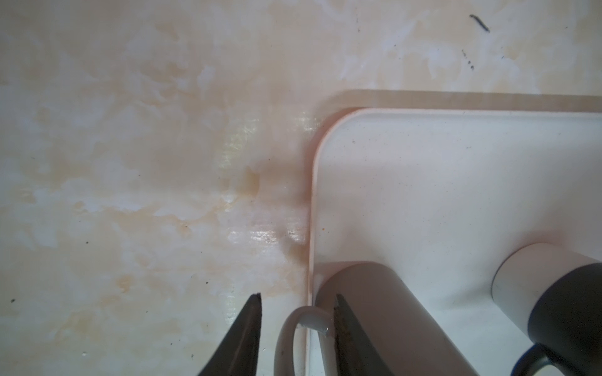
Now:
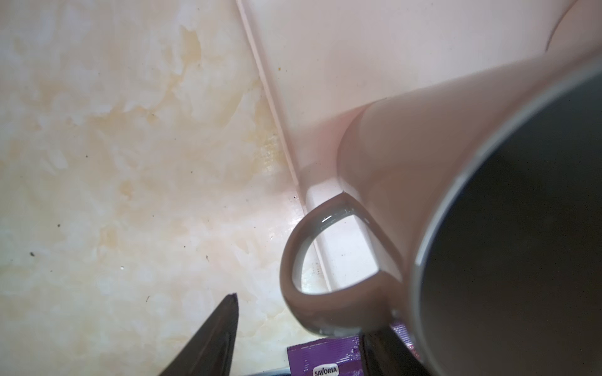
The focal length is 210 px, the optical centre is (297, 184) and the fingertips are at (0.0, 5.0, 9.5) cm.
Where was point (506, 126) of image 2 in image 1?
out of view
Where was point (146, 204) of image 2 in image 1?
[142, 300]
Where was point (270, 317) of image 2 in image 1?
out of view
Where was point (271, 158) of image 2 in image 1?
[289, 288]
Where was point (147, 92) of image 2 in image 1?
[187, 206]
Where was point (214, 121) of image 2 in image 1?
[247, 248]
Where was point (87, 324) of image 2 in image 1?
out of view
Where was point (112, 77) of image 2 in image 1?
[153, 183]
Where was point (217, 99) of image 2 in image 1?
[257, 232]
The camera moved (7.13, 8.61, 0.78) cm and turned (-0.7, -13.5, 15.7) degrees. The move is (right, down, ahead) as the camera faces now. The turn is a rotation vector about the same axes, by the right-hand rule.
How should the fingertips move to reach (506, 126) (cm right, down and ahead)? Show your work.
Same point in image 1: out of view, so can't triangulate
Depth ≈ 4.5 cm
Right of the camera = (x - centre x) * depth / focal length = (506 - 297) * 4.5 / 210 = 4.5 cm
Down from the camera = (y - centre y) * depth / focal length = (126 - 184) * 4.5 / 210 = -1.2 cm
Offset = (right, down, depth) - fingertips = (4.5, -1.2, 4.5) - (0.0, 5.0, 9.5) = (4.5, -6.2, -5.0) cm
Would the fingertips close on that exact spot? no
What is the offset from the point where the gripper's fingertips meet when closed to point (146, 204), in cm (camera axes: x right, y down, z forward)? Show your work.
Same point in image 1: (142, 300)
Lens distortion: small
With the camera's turn undone = (142, 300) rotated by (0.7, 13.5, -15.7) degrees = (239, 311)
Disparity in y = 311 - 204 = 107 px
Pixels from centre = 311 - 184 = 127 px
Depth = (focal length * move down - pixels from centre * move ahead) / disparity = (210 * 8.61 - 127 * 0.78) / 107 = (1808.1 - 99.06) / 107 = 1709.04 / 107 = 16.0 cm
Right of the camera ≈ -11.4 cm
Down from the camera ≈ 1.4 cm
Offset = (right, down, depth) - fingertips = (-11.4, 1.4, 16.0) - (0.0, 5.0, 9.5) = (-11.4, -3.6, 6.5) cm
Would the fingertips close on that exact spot? no
